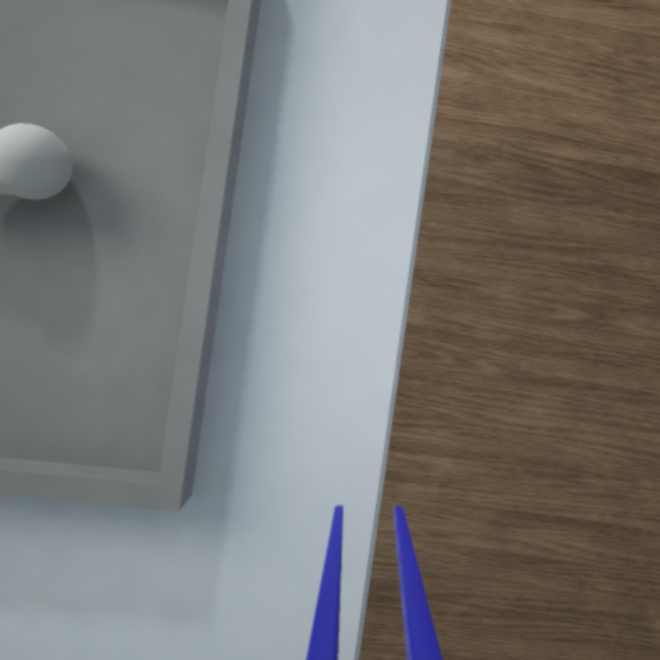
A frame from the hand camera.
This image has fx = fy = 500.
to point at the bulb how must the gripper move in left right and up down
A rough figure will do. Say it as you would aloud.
left by one hundred five millimetres, up by one hundred one millimetres
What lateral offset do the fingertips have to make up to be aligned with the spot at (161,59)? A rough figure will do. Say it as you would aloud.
left by seventy-three millimetres
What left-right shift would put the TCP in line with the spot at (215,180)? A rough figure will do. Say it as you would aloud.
left by fifty millimetres
